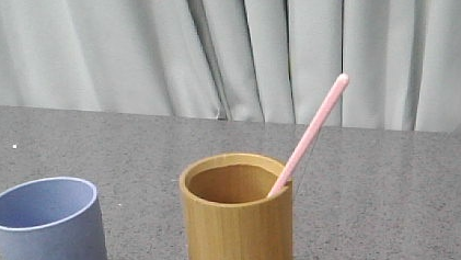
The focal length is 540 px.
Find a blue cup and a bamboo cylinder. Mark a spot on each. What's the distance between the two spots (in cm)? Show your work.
Blue cup: at (39, 210), depth ~ 44.0 cm
Bamboo cylinder: at (239, 228), depth ~ 36.6 cm
Difference across the image ~ 17.1 cm
Depth difference = 44.0 - 36.6 = 7.4 cm
Straight-line distance = sqrt(difference across the image**2 + depth difference**2) = sqrt(17.1**2 + 7.4**2) = 18.6 cm
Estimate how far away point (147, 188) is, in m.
0.65
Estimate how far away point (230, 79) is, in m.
0.80
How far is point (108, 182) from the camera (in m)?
0.66
